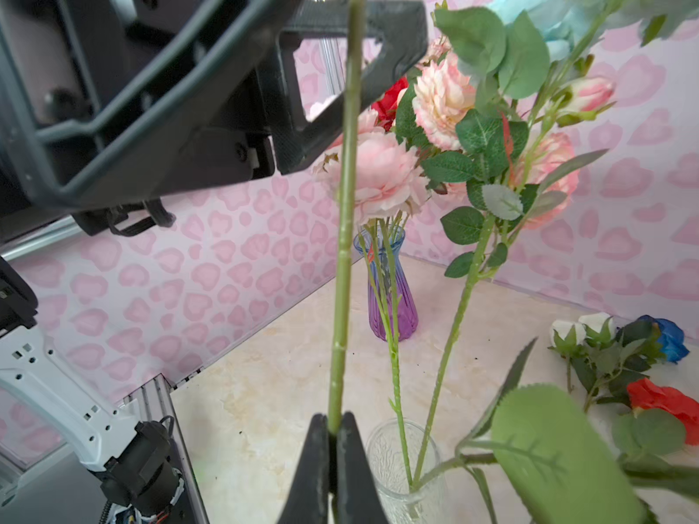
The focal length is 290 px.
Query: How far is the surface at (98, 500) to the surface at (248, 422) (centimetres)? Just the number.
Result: 27.2
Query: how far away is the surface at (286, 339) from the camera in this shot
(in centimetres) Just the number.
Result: 72.4
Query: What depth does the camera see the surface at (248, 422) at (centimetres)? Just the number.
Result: 54.9
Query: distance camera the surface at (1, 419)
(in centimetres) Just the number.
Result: 52.0
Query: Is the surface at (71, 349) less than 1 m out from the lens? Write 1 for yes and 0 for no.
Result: 1
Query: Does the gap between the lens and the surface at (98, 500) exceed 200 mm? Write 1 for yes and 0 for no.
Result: 1
